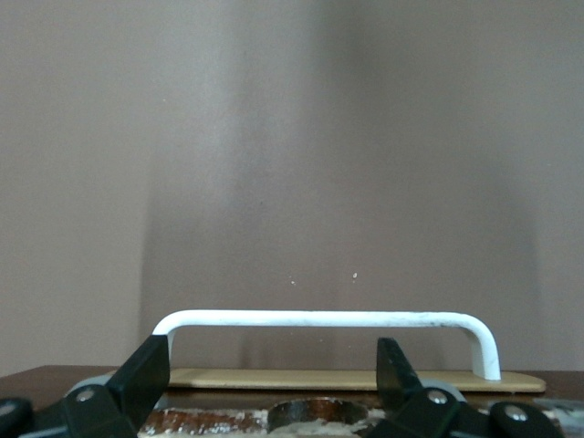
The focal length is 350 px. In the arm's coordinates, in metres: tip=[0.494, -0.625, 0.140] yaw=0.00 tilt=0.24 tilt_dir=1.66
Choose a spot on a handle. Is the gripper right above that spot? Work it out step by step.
Handle: pixel (183, 318)
Spot straight below the gripper: (287, 318)
Gap right in the image ≈ -0.055 m
Gap up in the image ≈ 0.013 m
Image right, in the arm's axes = (cos(yaw), sin(yaw)) = (cos(0.00), sin(0.00)) = (1.000, 0.000)
Image up, in the arm's axes = (-sin(yaw), cos(yaw)) = (0.000, 1.000)
Move = gap right × image right + gap up × image up = -0.055 × (1.000, 0.000) + 0.013 × (0.000, 1.000) = (-0.055, 0.013) m
New position = tip + move = (0.494, -0.625) + (-0.055, 0.013) = (0.439, -0.612) m
Distance to move = √((-0.055)² + 0.013²) = 0.057 m
Lined up (within 0.02 m)? 0.057 ≥ 0.02, so no
